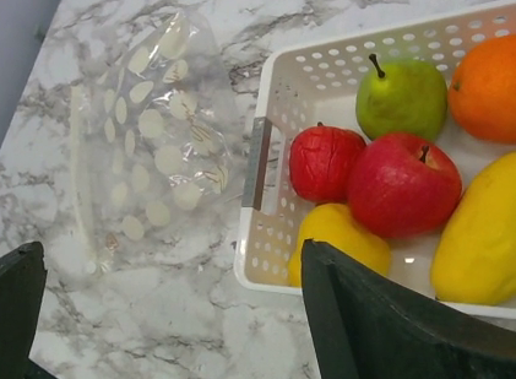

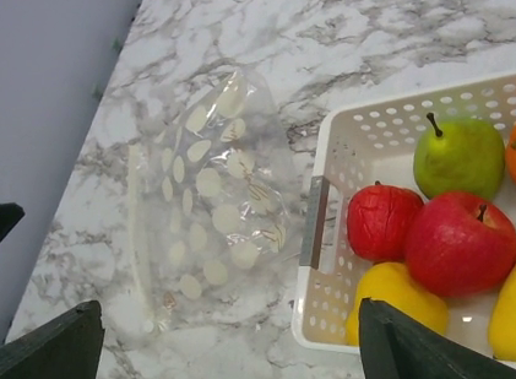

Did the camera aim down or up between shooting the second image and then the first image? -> Down.
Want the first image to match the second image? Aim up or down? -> Up.
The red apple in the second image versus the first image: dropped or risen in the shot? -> Dropped.
